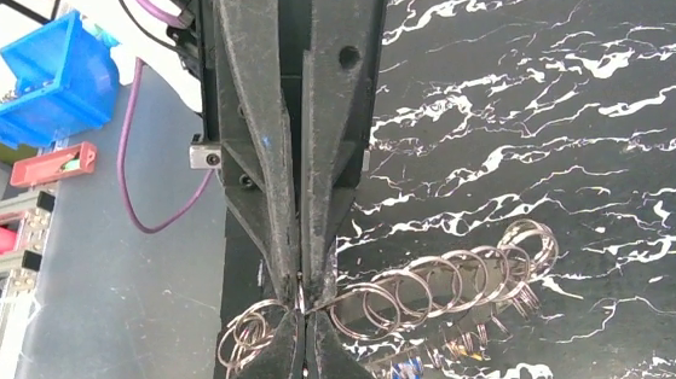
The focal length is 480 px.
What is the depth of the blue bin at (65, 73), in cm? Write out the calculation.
Actual size ≈ 17.7 cm
Edge pixels: (22, 39), (70, 135)
Size in the image = √((70 − 22)² + (135 − 39)²) = 107 px
Distance = focal length × actual size / size in the image = 480 × 17.7 / 107 = 79.4 cm
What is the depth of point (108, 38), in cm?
82.4
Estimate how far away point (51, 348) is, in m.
0.707
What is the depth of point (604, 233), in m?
0.418
